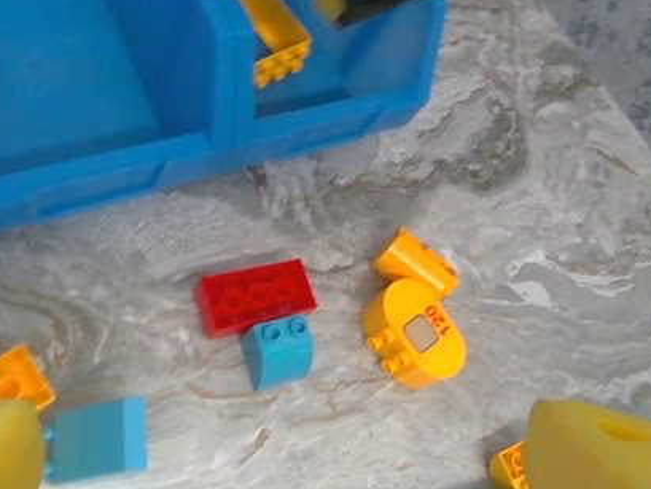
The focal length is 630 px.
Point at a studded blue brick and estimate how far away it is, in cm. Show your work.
Position in the image: (277, 346)
Edge pixels: (247, 360), (313, 342)
Size in the image = √((313 - 247)² + (360 - 342)²) = 68 px
Actual size ≈ 3.8 cm
Distance = focal length × actual size / size in the image = 630 × 3.8 / 68 = 35.2 cm
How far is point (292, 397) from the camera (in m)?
0.356
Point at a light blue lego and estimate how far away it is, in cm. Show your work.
Position in the image: (97, 438)
Edge pixels: (91, 406), (101, 475)
Size in the image = √((101 - 91)² + (475 - 406)²) = 70 px
Actual size ≈ 3.0 cm
Distance = focal length × actual size / size in the image = 630 × 3.0 / 70 = 27.0 cm
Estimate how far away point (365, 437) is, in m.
0.360
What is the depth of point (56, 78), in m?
0.398
